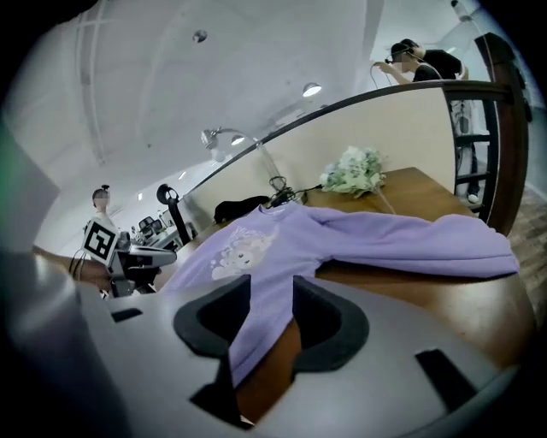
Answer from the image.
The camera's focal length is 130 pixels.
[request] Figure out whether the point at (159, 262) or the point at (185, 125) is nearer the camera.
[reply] The point at (159, 262)
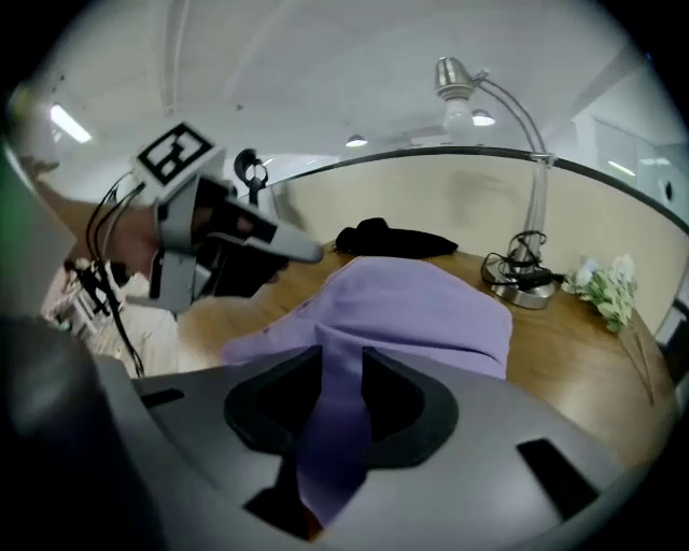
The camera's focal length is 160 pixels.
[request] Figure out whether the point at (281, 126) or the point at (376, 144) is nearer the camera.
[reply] The point at (281, 126)
